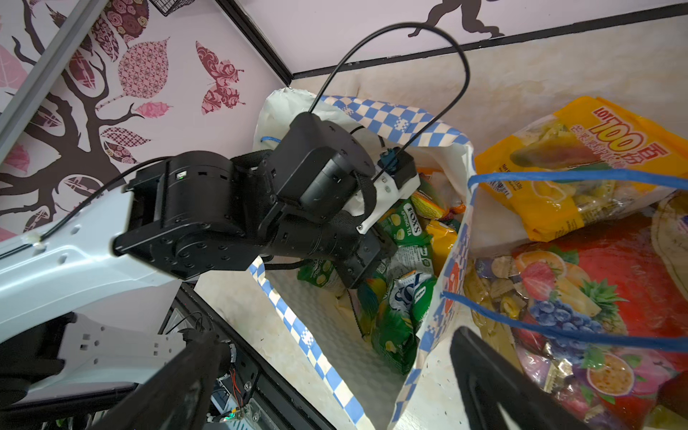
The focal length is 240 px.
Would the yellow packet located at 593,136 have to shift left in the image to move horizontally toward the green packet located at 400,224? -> Yes
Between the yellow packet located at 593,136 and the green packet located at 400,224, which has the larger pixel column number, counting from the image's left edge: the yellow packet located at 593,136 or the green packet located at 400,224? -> The yellow packet
